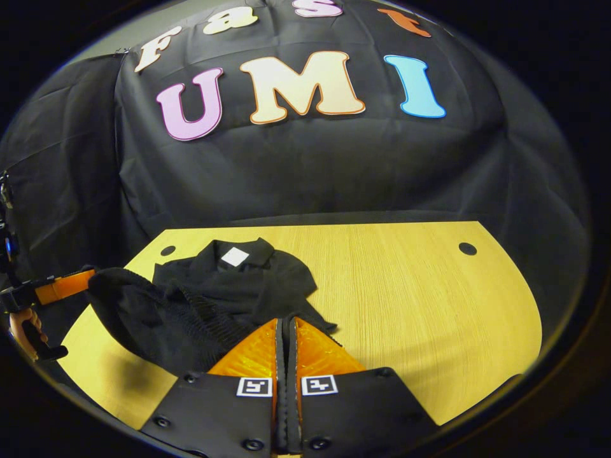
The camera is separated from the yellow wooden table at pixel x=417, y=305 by 0.294 m.
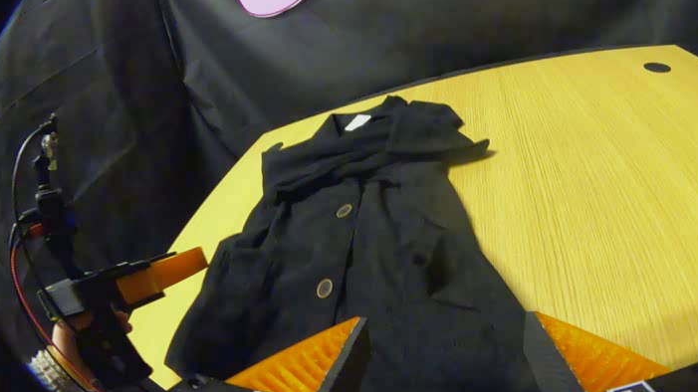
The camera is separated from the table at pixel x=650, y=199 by 0.207 m.
